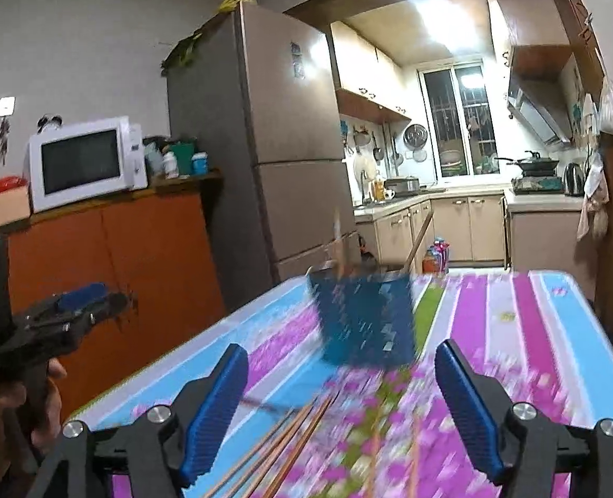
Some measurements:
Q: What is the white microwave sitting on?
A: The orange-brown cabinet
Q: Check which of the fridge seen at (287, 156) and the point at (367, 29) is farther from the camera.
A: point at (367, 29)
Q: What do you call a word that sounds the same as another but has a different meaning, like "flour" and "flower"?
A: It's called a homophone.
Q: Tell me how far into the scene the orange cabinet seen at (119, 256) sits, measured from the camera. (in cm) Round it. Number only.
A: 91
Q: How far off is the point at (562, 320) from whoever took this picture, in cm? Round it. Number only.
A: 41
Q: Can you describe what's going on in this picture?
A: A robot's or hand-held gripper with black and blue fingers is over a colorful cloth, where several thin sticks lie near a dark blue container. Another gripper is visible at the left edge, held by a hand. Behind them is a home kitchen with a tall fridge, a microwave, cabinets and a window.
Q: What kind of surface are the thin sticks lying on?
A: A striped, flower-patterned cloth
